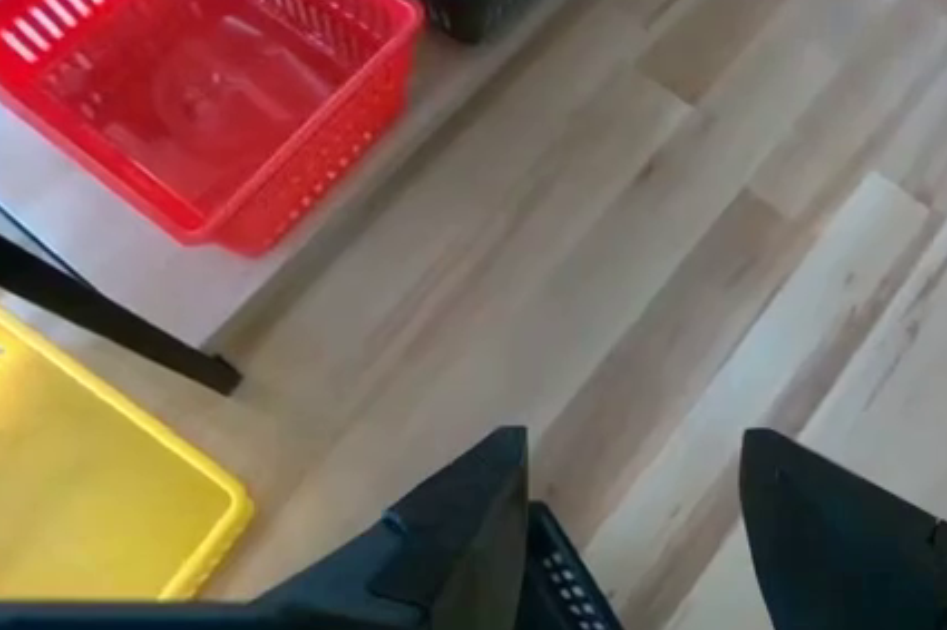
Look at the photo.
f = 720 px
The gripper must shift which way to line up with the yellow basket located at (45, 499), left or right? I'm going with left.
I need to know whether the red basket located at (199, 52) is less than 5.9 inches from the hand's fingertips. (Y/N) N.
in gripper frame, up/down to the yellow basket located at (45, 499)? Estimate: 4.1 inches down.
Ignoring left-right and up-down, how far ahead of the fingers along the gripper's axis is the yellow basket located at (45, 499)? That'd be 6.0 inches.
